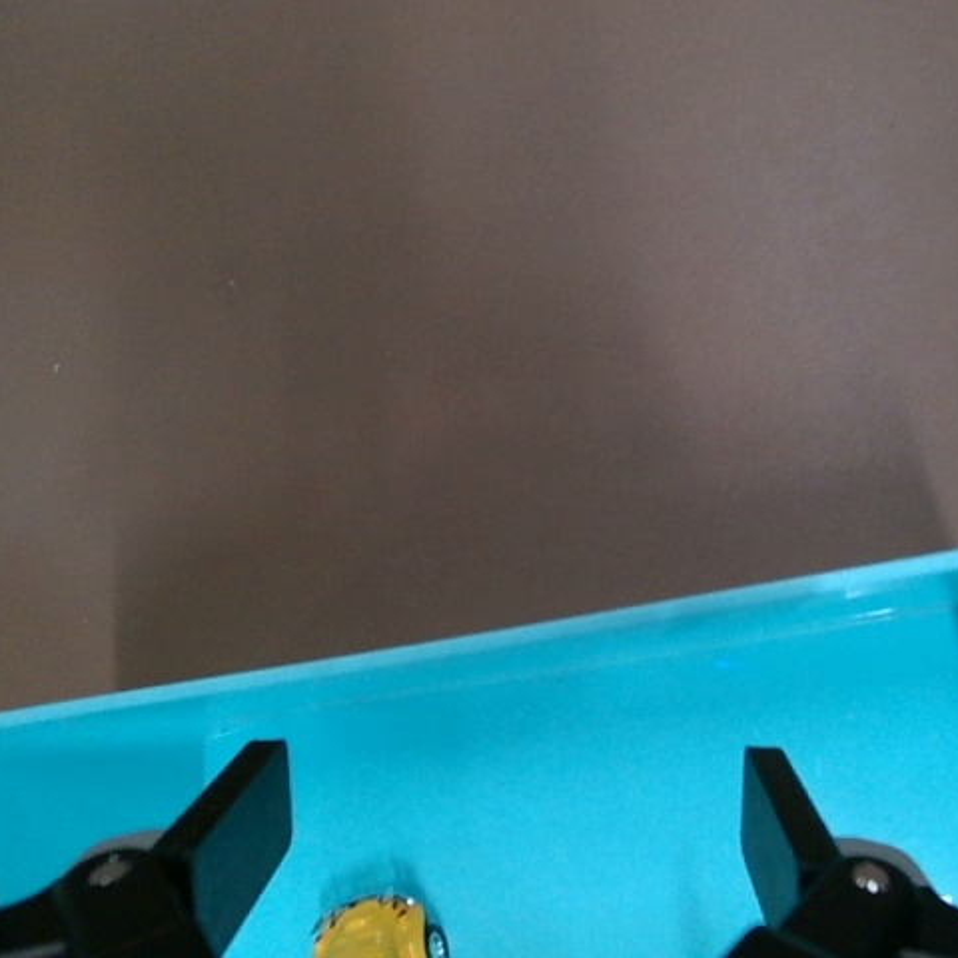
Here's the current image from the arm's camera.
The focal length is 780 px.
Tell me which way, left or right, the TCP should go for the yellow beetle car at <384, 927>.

left

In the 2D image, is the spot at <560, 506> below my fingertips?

no

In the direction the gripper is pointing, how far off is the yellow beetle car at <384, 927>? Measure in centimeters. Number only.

8.7

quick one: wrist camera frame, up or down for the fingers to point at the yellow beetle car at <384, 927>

down

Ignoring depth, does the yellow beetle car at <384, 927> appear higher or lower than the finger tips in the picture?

lower

